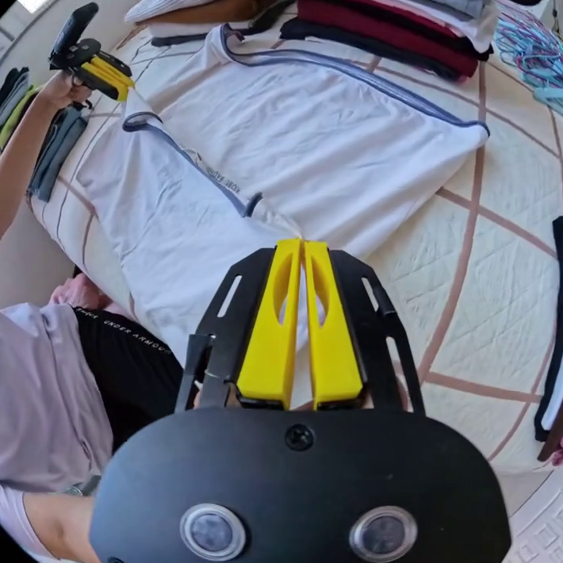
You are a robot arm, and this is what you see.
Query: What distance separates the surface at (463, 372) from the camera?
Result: approximately 7.0 in
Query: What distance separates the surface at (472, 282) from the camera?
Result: approximately 7.1 in
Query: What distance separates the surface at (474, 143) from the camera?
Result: approximately 6.6 in
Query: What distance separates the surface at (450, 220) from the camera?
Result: approximately 7.5 in
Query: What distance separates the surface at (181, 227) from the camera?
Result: approximately 10.0 in
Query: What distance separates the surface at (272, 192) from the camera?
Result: approximately 8.9 in
